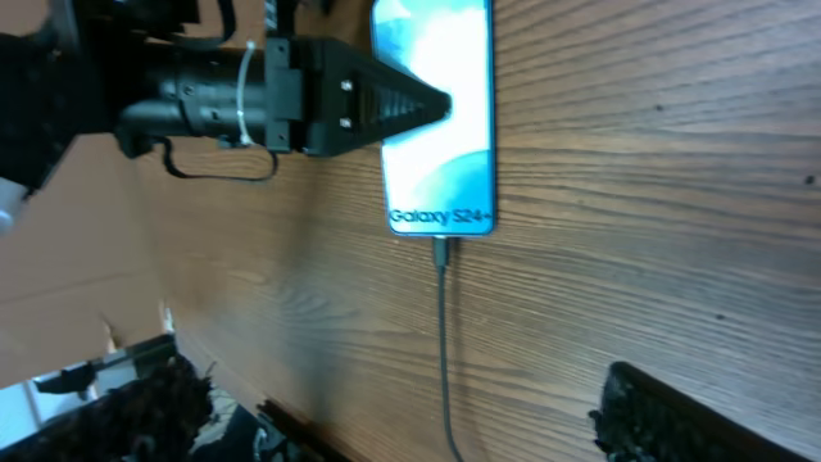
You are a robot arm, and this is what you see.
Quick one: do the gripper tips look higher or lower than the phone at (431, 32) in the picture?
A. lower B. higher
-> A
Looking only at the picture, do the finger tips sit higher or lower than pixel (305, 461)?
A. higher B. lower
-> A
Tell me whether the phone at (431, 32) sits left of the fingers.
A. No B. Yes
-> A
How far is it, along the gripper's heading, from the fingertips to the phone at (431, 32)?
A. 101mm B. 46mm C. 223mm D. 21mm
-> C
